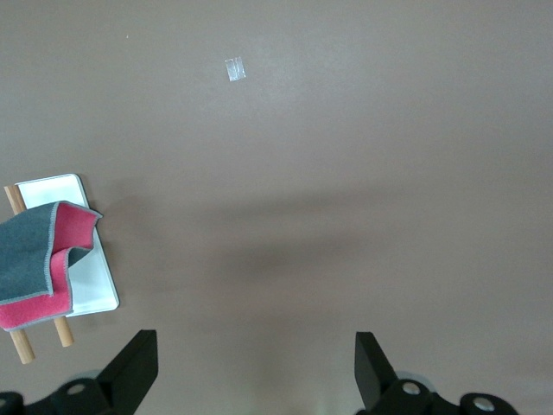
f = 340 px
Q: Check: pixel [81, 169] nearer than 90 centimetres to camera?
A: yes
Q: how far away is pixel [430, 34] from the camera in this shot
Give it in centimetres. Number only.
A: 47.7
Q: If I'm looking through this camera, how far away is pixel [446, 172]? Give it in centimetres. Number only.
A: 52.5
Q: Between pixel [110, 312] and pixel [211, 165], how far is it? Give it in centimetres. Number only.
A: 32.5
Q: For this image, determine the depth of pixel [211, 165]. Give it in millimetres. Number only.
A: 526
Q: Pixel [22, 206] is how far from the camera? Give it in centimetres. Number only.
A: 44.4
